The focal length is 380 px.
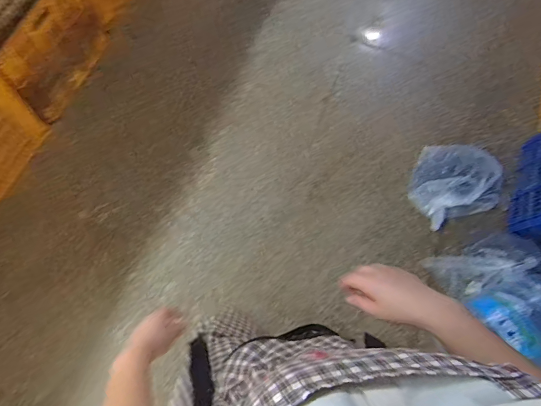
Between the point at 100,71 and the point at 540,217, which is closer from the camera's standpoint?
the point at 540,217

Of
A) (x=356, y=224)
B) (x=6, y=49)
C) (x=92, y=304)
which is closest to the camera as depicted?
(x=6, y=49)

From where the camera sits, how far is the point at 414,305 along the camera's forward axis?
471mm

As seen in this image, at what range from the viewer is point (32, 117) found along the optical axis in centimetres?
138.8

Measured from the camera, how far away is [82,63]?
5.076 ft

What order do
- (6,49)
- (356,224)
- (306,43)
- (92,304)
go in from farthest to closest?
(306,43), (356,224), (92,304), (6,49)

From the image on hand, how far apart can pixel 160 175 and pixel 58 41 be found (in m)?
0.618

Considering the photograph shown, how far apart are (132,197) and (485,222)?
4.475 feet

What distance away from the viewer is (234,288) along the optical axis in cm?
142.0

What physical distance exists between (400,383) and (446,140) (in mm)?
1663

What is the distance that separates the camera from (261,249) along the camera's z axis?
145.8 centimetres

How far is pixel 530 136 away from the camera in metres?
1.513

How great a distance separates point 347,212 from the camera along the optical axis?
1.546 metres

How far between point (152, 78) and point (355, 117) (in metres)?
0.921

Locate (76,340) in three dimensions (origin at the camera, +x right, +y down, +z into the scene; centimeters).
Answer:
(-69.9, 49.5, 134.7)

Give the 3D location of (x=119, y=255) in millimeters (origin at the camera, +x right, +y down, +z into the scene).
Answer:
(-562, 195, 1394)

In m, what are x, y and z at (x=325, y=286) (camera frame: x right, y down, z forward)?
(0.208, 0.319, 1.458)

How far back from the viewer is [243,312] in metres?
1.404

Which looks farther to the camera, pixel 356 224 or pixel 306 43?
pixel 306 43

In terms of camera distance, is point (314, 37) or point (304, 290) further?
point (314, 37)

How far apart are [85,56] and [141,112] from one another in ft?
1.002

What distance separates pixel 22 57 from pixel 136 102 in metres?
0.462

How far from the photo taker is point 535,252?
1376 mm
